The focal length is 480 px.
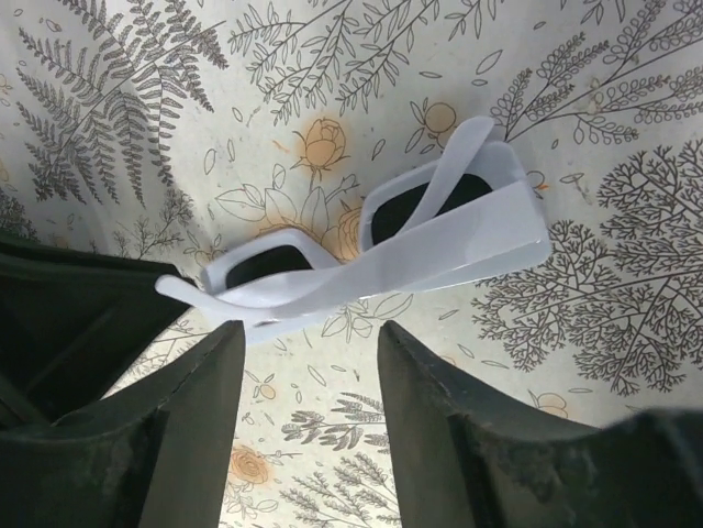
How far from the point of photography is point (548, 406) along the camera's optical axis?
189 millimetres

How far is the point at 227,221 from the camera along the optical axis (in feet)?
0.70

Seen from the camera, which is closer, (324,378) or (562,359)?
(562,359)

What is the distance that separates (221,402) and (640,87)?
142 millimetres

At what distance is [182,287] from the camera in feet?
0.63

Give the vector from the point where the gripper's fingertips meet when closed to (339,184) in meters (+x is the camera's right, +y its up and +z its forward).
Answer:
(0.009, 0.051, 0.036)

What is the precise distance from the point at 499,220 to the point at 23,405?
163mm

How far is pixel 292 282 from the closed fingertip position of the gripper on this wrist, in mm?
42

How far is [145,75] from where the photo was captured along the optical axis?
0.20 m

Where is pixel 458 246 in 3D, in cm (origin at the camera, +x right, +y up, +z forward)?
(3.1, 0.5, 14.3)

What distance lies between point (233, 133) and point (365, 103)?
59 millimetres

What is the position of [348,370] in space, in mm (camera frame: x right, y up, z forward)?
(-2, -49, 220)

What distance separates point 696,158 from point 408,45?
9.1cm

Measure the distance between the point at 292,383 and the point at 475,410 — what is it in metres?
0.17

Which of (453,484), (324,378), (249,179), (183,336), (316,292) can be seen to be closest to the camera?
(453,484)

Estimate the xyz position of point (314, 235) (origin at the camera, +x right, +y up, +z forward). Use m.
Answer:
(-0.016, 0.012, 0.198)

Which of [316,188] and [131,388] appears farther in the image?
[316,188]

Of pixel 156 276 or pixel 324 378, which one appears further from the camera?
pixel 324 378

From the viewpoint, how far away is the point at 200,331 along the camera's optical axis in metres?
0.25

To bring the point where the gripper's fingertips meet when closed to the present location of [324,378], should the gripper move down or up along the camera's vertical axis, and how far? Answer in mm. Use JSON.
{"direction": "down", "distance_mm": 35}

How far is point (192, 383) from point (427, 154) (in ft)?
0.38

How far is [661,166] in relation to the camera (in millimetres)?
145

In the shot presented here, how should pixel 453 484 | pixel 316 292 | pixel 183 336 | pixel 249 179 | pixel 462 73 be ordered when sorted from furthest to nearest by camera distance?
1. pixel 183 336
2. pixel 249 179
3. pixel 316 292
4. pixel 462 73
5. pixel 453 484

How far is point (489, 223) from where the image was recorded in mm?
140

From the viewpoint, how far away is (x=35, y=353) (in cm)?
15.7

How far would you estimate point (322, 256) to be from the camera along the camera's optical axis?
0.653 feet

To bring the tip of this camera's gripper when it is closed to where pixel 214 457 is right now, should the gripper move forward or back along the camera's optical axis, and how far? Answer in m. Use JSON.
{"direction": "back", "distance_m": 0.045}
